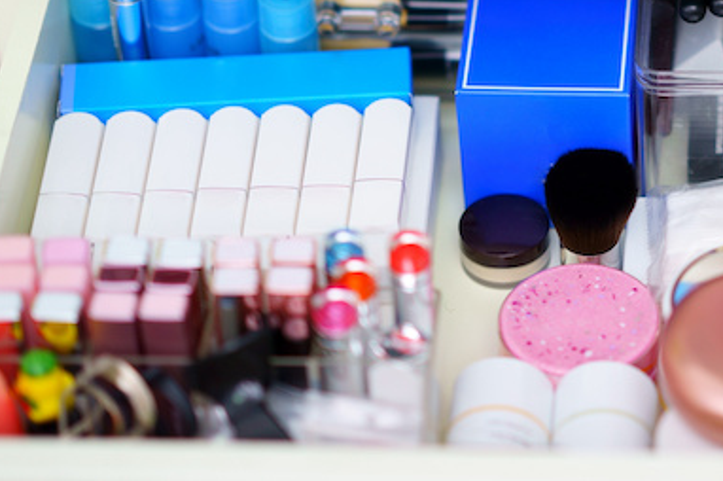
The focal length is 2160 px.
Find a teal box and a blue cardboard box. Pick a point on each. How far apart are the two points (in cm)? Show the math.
Teal box: pixel (239, 82), depth ≈ 88.2 cm
Blue cardboard box: pixel (542, 80), depth ≈ 84.6 cm
Difference in the image plane ≈ 12.4 cm
Depth difference = 88.2 − 84.6 = 3.6 cm
Straight-line distance = √(difference in the image plane² + depth difference²) = √(12.4² + 3.6²) = 12.9 cm
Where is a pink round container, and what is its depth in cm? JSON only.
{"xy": [580, 319], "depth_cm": 81.8}
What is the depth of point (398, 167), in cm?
85.1
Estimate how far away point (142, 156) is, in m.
0.859
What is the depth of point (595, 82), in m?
0.843
